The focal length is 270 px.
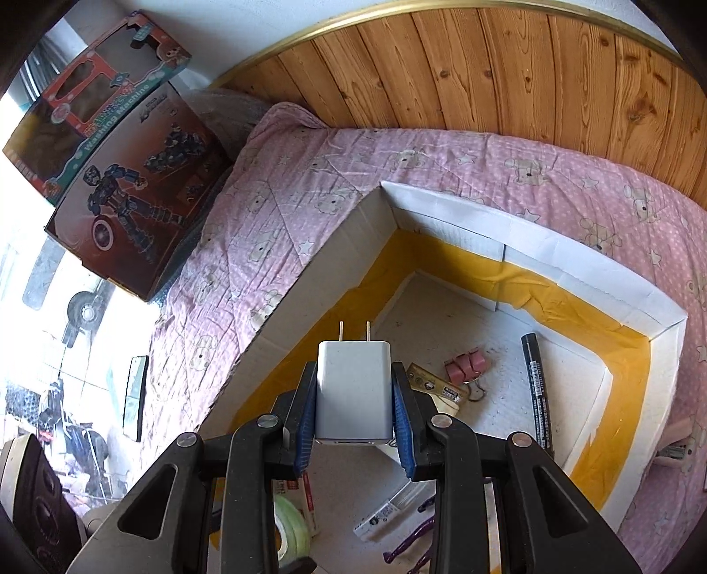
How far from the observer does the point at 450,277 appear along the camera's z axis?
8.72 inches

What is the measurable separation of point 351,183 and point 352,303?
0.243m

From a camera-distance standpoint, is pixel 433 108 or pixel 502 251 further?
pixel 433 108

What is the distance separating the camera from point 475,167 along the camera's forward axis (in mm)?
303

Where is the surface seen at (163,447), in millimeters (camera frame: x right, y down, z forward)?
(-296, 231, 300)

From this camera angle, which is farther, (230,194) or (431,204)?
(230,194)

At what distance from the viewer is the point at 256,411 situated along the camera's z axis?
0.581 ft

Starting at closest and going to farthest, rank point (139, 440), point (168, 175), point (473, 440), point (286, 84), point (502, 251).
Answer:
1. point (473, 440)
2. point (502, 251)
3. point (139, 440)
4. point (286, 84)
5. point (168, 175)

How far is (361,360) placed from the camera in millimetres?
108

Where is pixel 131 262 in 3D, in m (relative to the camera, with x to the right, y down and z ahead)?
(-0.496, -0.083, 0.456)

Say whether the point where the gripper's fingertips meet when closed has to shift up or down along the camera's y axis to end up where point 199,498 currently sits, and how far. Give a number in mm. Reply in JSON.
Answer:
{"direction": "down", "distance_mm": 18}

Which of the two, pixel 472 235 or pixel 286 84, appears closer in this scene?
pixel 472 235

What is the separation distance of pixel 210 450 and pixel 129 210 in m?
0.623

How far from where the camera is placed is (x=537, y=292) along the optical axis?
15.5 centimetres

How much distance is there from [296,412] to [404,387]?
41 millimetres

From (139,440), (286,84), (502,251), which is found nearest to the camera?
(502,251)

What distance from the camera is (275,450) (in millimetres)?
70

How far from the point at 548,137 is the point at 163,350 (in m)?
0.717

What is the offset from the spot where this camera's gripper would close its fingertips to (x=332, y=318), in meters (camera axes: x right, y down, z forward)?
(-0.016, -0.023, 0.071)

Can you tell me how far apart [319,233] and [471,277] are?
21.7 cm

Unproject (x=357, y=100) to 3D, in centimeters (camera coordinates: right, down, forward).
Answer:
(0.7, -35.8, 39.5)

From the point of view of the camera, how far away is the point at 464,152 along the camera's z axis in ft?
1.052

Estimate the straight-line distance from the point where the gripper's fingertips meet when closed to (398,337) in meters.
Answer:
0.125

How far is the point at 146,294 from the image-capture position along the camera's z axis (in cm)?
49.9

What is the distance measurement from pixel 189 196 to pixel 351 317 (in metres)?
0.589

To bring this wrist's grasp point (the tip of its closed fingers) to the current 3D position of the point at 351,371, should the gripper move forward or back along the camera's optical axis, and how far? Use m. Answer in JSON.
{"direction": "back", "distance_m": 0.023}

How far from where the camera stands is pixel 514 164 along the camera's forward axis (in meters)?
0.280
